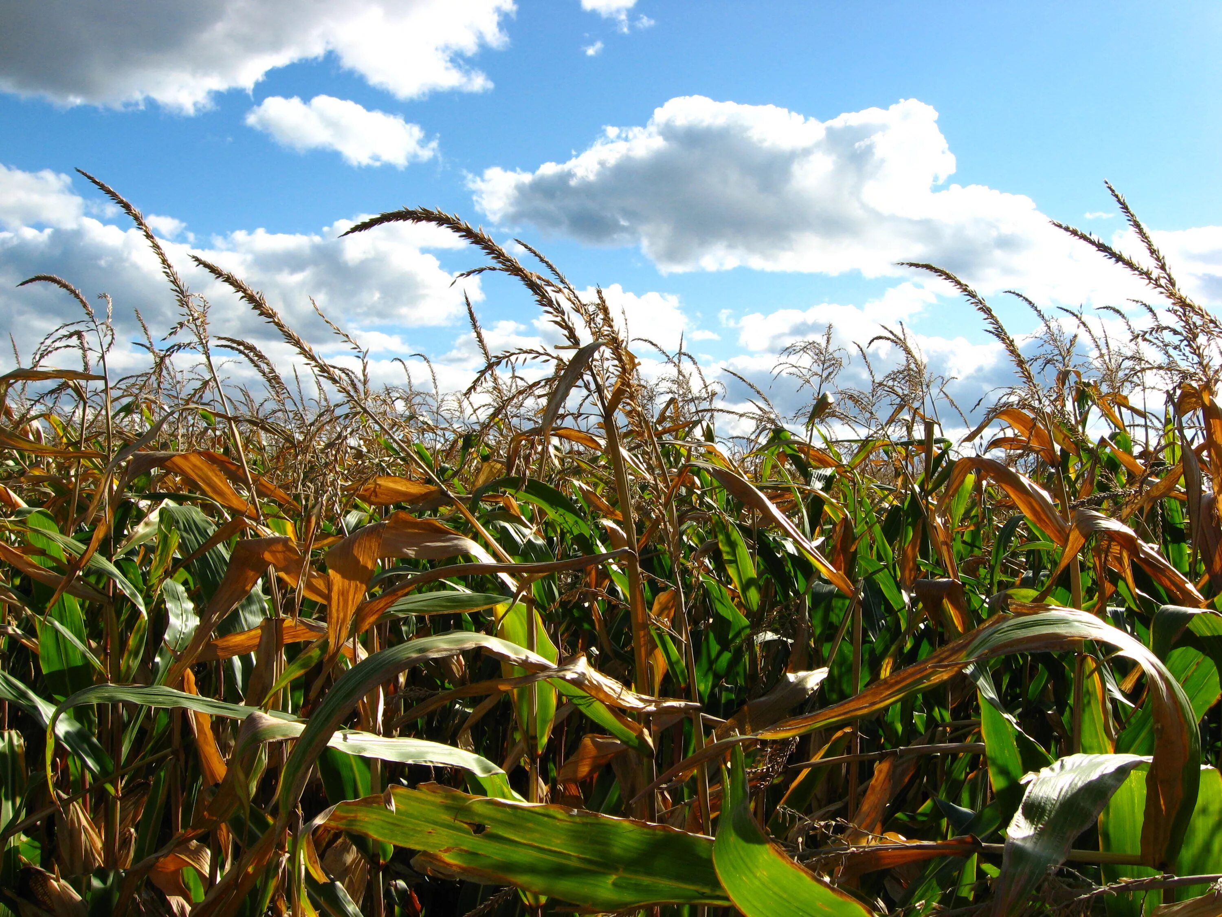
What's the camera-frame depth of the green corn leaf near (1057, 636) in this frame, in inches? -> 40.2 inches
